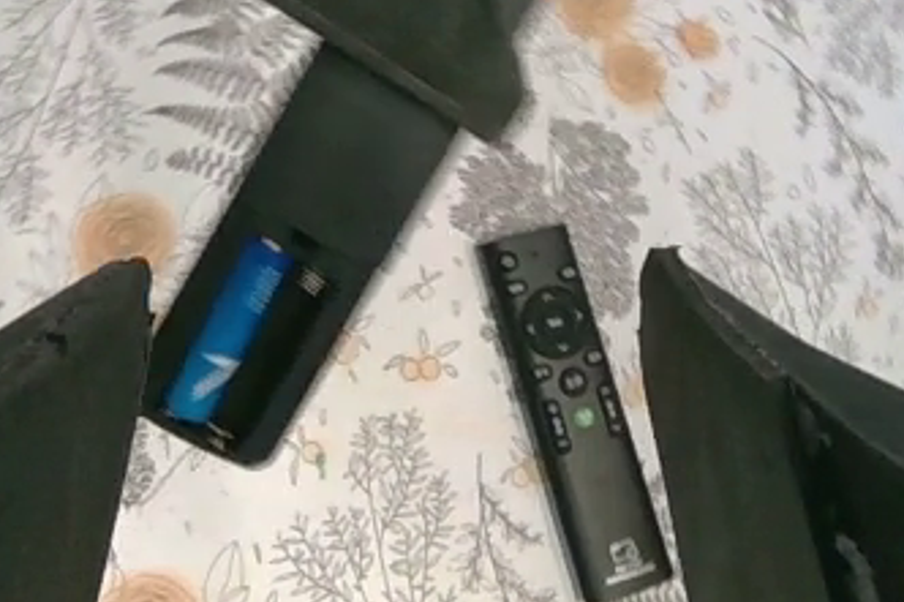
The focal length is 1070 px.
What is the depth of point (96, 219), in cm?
43.1
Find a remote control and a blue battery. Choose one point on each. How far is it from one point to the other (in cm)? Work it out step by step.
Remote control: pixel (551, 336), depth ~ 44.2 cm
Blue battery: pixel (235, 317), depth ~ 22.9 cm
Gap across the image ~ 10.5 cm
Depth gap = 44.2 - 22.9 = 21.3 cm
Straight-line distance = sqrt(gap across the image**2 + depth gap**2) = sqrt(10.5**2 + 21.3**2) = 23.7 cm
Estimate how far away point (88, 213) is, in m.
0.431
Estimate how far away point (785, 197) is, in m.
0.495
